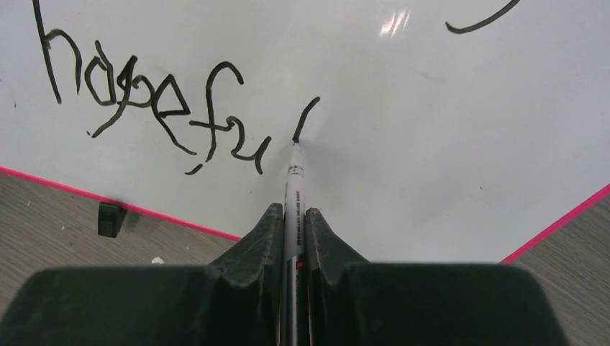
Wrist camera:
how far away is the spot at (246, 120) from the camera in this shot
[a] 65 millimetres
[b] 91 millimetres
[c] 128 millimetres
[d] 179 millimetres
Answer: [d] 179 millimetres
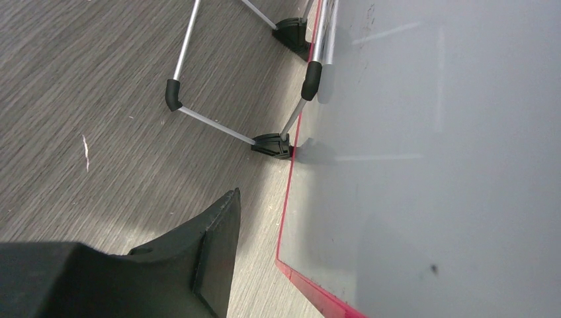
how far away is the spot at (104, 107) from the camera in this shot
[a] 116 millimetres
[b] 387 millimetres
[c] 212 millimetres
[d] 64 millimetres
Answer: [c] 212 millimetres
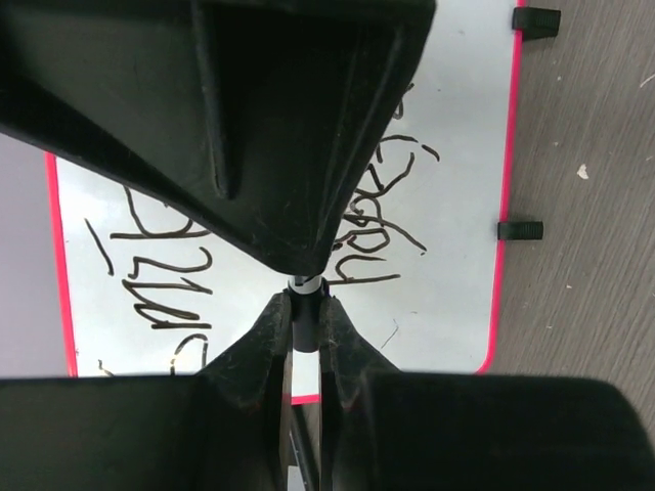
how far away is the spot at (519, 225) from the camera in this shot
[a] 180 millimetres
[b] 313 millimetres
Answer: [b] 313 millimetres
